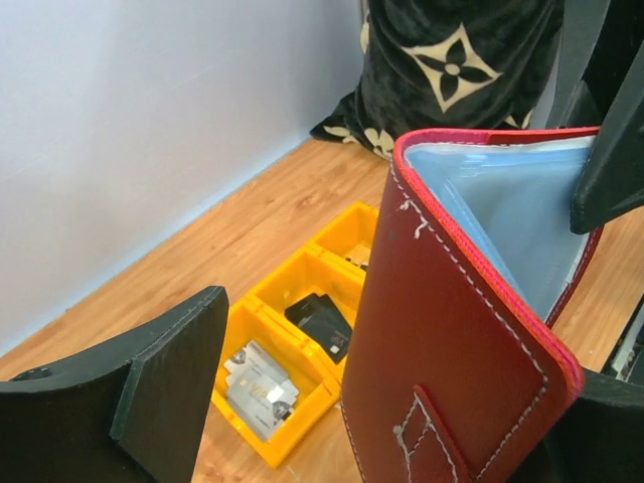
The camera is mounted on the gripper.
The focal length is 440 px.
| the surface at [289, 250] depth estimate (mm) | 759 |
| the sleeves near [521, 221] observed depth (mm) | 129 |
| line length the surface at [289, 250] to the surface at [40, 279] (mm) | 408 |
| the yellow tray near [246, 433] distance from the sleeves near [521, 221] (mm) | 444 |
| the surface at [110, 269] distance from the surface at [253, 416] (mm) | 423 |
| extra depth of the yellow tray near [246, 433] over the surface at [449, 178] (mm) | 370 |
